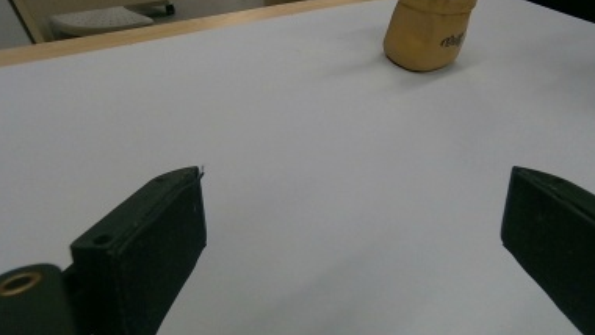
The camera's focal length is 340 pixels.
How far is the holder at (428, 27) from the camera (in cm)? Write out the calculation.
Physical span ≈ 7.6 cm
Opposite edges: (395, 10), (466, 33)
Span in the image = sqrt((466 - 395)^2 + (33 - 10)^2) = 75 px
Depth = focal length * physical span / span in the image = 340 * 7.6 / 75 = 34.5 cm
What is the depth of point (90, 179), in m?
0.219
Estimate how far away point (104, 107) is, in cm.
27.7
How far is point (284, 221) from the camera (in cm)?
20.4
